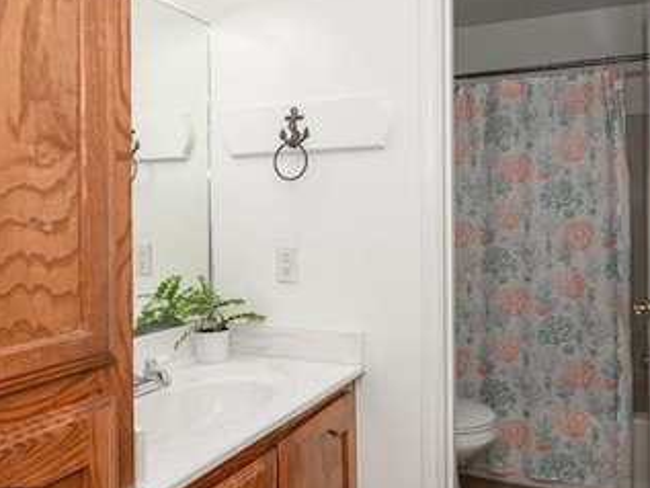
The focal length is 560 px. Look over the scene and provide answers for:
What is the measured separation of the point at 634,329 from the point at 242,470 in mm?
2411

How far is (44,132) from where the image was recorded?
77cm

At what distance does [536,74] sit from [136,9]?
188 centimetres

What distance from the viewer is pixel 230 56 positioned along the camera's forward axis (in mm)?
1853

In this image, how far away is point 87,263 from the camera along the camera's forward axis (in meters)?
0.82

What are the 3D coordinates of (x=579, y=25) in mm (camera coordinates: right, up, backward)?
(1415, 1203, -2984)

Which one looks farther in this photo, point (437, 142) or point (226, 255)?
point (226, 255)

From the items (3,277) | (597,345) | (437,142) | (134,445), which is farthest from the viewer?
(597,345)

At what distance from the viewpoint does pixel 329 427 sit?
1467 mm

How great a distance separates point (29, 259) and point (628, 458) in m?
2.63

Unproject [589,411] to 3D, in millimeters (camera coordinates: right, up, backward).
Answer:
(1282, -806, -2552)

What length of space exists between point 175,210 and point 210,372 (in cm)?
51

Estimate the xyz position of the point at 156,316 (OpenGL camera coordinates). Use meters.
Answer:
(-0.48, -0.22, -1.72)

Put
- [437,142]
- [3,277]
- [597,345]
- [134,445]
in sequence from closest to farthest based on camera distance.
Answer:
[3,277], [134,445], [437,142], [597,345]

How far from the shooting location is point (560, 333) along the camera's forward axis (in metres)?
2.62

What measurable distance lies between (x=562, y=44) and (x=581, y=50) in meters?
0.11

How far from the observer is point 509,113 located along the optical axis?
2713mm

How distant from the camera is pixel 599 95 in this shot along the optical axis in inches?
99.9

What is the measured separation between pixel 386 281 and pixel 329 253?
8.0 inches

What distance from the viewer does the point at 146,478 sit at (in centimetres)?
97

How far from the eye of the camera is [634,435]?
8.01 ft

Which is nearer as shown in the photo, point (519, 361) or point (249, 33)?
point (249, 33)

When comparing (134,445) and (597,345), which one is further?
(597,345)
